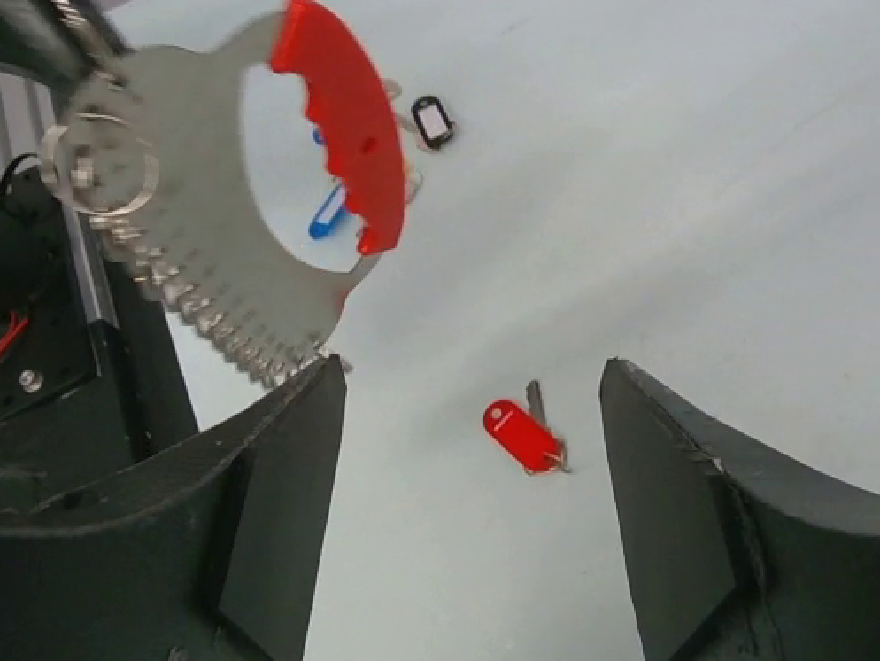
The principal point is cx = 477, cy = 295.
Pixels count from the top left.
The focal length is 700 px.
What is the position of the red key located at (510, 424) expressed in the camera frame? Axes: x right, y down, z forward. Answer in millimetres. (18, 70, 378)
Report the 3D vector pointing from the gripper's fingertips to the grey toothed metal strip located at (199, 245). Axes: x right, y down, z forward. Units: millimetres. (-67, -29, 21)
